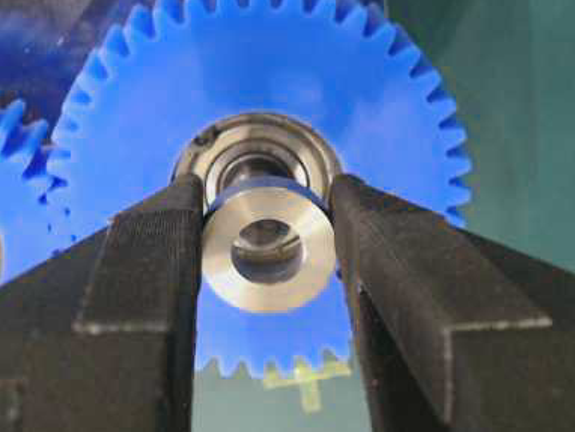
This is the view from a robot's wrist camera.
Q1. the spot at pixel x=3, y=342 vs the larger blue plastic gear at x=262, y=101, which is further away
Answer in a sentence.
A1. The larger blue plastic gear at x=262, y=101 is further.

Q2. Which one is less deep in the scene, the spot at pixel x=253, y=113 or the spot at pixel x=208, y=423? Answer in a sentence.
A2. The spot at pixel x=253, y=113 is closest.

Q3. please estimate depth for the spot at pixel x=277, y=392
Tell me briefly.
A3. Estimated at 292 millimetres.

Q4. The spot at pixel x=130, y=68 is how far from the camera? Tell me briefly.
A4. Depth: 183 millimetres.

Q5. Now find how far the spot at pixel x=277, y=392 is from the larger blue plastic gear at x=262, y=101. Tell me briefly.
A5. roughly 127 millimetres

